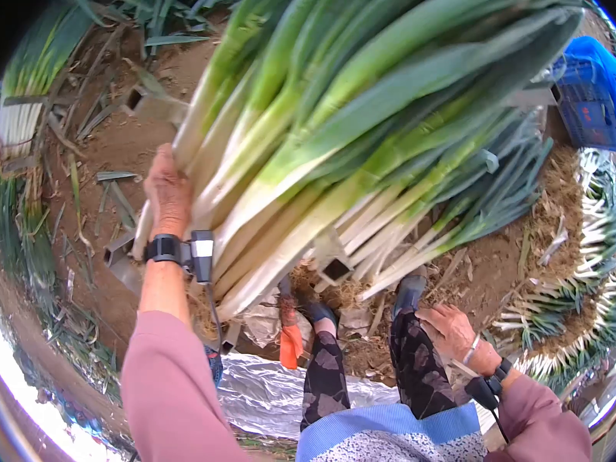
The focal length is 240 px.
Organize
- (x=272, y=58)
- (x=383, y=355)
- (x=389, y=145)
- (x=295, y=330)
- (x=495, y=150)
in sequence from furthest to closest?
(x=383, y=355) → (x=295, y=330) → (x=495, y=150) → (x=389, y=145) → (x=272, y=58)

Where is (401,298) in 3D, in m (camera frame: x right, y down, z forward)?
(0.303, 0.219, 0.708)

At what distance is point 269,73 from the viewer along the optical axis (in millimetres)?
208

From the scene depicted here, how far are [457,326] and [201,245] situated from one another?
406 mm

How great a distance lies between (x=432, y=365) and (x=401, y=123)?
522mm

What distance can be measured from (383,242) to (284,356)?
0.453m

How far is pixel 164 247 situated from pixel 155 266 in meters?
0.028

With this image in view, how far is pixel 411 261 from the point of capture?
67.6cm

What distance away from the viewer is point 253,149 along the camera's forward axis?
0.244m

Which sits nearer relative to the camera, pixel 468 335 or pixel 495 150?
pixel 468 335

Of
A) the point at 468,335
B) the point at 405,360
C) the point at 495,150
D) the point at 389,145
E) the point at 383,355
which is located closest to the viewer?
the point at 389,145

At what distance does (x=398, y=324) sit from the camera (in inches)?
25.84

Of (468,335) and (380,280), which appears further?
(380,280)

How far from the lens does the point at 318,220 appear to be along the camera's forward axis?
11.66 inches

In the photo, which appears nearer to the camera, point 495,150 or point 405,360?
point 495,150

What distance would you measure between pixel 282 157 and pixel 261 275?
0.591ft

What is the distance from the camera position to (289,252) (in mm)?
316

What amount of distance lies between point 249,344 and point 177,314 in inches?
29.94

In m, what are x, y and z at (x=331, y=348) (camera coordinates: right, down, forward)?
(0.062, 0.326, 0.599)

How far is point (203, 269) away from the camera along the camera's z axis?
0.278m

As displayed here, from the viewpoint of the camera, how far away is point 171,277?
229mm

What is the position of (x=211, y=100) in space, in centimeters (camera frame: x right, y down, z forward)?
(-13.3, -17.9, 26.7)

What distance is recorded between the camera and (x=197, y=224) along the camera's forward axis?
33.3cm
